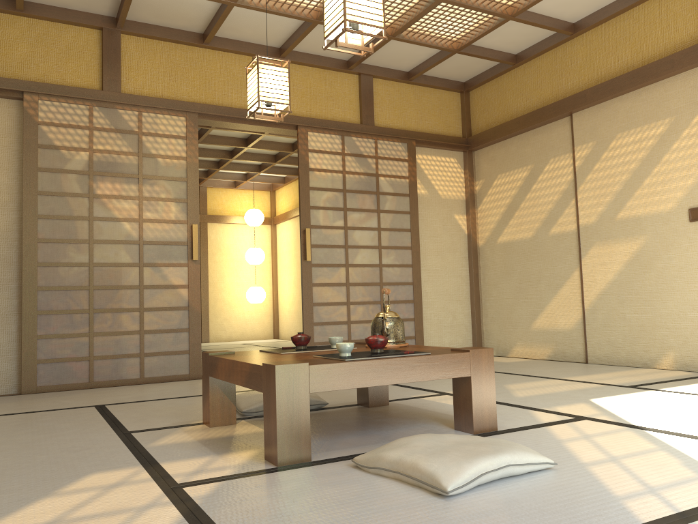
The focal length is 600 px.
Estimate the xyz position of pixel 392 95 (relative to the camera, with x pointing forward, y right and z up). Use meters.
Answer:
(6.31, 0.46, 1.73)

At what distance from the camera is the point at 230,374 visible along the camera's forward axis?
2577 mm

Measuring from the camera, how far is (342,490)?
1798 mm

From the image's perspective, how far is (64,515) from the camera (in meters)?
1.66

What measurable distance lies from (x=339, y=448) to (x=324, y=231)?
11.5 ft

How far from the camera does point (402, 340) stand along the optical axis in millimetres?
3014

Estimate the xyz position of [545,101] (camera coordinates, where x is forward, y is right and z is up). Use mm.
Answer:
(5738, 1867, 1524)

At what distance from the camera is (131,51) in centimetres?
508

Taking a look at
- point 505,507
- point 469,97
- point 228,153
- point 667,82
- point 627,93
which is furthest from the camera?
point 228,153

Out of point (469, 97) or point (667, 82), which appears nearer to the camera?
point (667, 82)

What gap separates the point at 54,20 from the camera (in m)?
4.78

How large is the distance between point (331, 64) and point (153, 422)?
4.05 meters

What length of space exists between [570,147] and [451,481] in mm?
4492

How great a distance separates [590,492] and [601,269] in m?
3.82

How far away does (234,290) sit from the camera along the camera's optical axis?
11.4 metres

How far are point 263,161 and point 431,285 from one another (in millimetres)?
4342

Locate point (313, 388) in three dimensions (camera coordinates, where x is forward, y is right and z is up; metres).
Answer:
(2.18, -0.13, -0.46)

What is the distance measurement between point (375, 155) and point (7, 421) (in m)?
3.99

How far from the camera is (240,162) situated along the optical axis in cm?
1013

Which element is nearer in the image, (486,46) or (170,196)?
(170,196)

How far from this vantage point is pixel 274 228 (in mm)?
11822

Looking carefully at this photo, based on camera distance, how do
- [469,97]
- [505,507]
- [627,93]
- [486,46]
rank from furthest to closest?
1. [469,97]
2. [486,46]
3. [627,93]
4. [505,507]
